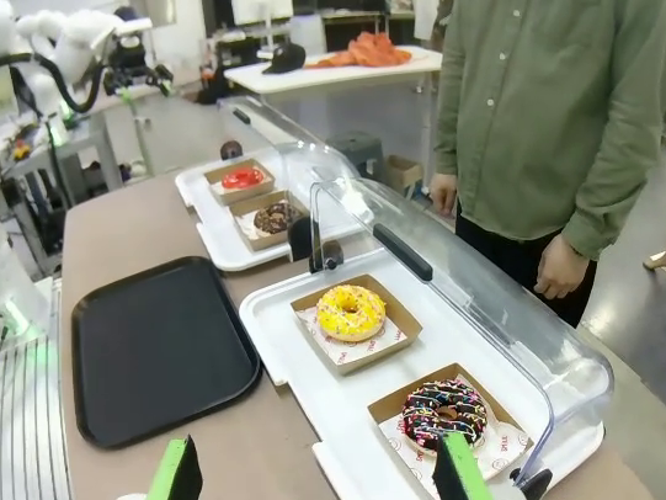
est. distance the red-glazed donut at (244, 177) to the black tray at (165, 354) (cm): 48.3
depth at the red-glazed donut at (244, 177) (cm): 93.7
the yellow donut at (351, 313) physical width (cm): 8.9
